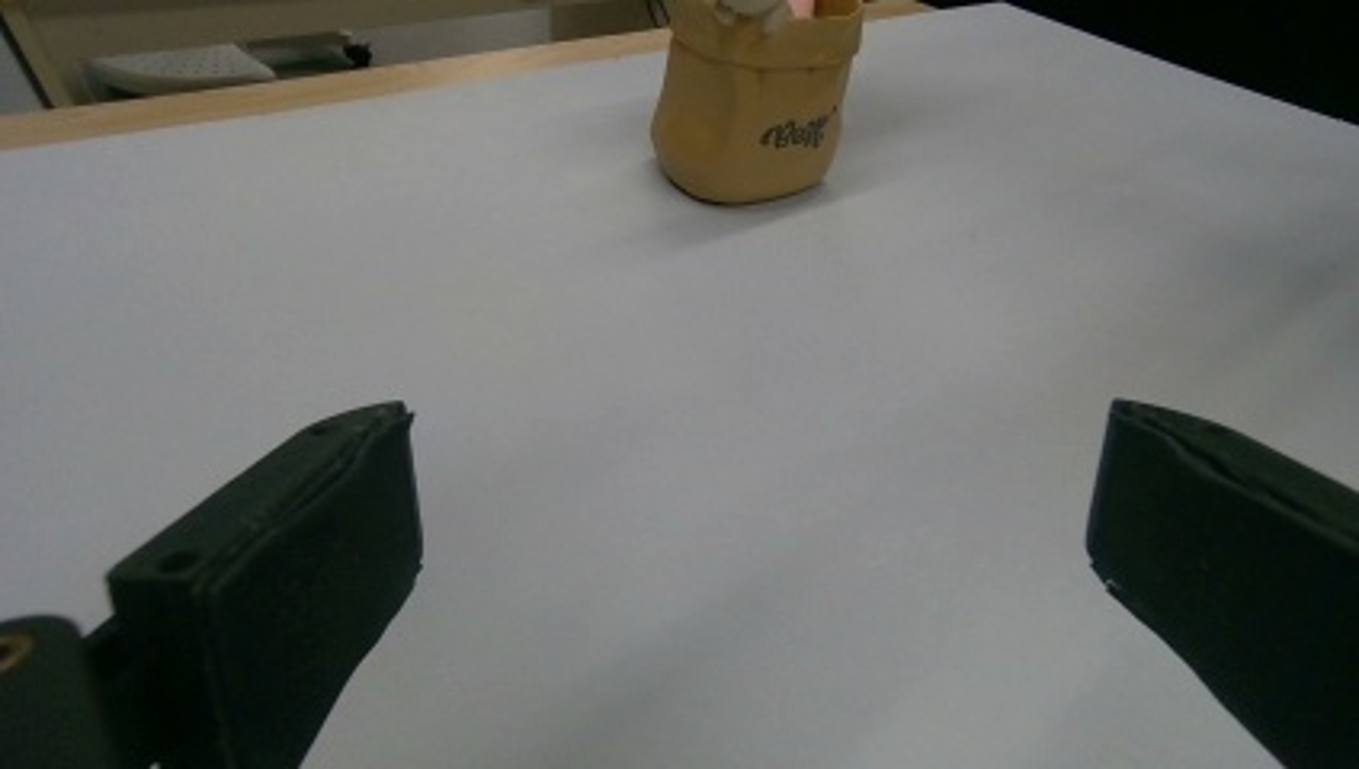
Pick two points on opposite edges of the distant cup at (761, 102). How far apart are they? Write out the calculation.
Real size ~ 7.8 cm
Endpoints: (658, 102), (841, 102)
Size in the image = 841 - 658 = 183 px
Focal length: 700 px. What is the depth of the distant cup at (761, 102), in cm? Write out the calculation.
Distance from the camera = focal length * real size / size in the image = 700 * 7.8 / 183 = 29.8 cm
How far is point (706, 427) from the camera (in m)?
0.21
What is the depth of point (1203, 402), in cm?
23.8
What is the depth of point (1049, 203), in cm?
33.7
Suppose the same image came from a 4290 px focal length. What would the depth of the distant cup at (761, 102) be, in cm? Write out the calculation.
Distance from the camera = focal length * real size / size in the image = 4290 * 7.8 / 183 = 182.9 cm
